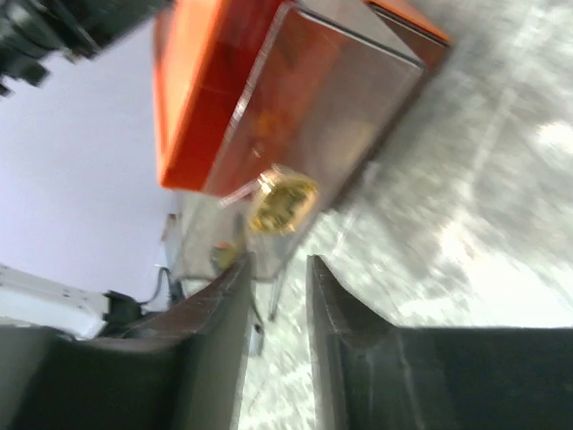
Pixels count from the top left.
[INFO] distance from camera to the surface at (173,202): 90.0 centimetres
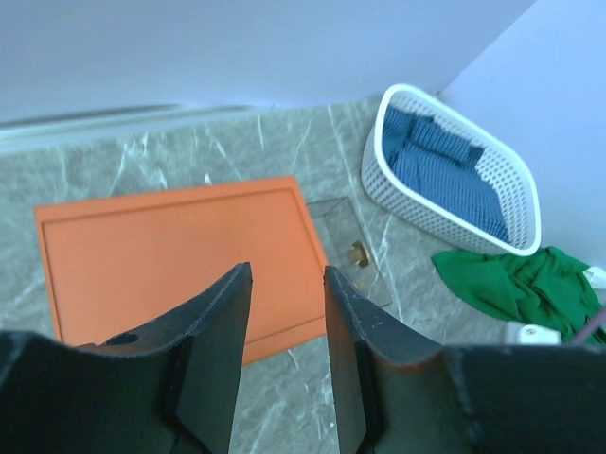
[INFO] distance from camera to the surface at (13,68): 38.4 centimetres
